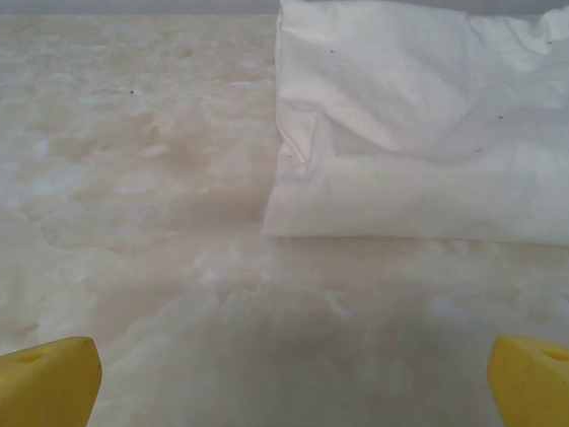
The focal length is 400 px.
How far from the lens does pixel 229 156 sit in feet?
0.854

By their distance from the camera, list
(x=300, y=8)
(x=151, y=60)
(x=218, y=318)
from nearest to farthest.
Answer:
(x=218, y=318) → (x=300, y=8) → (x=151, y=60)

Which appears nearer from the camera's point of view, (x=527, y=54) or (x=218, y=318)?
(x=218, y=318)

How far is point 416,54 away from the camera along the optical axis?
27.4cm

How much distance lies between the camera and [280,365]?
6.72 inches

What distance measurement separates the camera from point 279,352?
0.572ft

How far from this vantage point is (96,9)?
0.421 m

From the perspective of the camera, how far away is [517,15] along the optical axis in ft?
1.274

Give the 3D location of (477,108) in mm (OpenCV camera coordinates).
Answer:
(123, -67, 250)

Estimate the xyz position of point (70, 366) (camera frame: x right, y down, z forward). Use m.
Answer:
(-0.045, 0.032, 0.084)

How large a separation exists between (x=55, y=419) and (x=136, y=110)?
25.7cm

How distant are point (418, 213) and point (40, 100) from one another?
29.6 centimetres

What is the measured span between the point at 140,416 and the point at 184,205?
0.370 ft

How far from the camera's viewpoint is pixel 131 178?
0.251 meters

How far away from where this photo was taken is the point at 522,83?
26.6 cm

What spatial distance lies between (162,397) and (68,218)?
0.123 m

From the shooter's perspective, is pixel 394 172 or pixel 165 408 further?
pixel 394 172

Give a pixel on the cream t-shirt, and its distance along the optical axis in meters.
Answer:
(434, 132), 0.237 meters
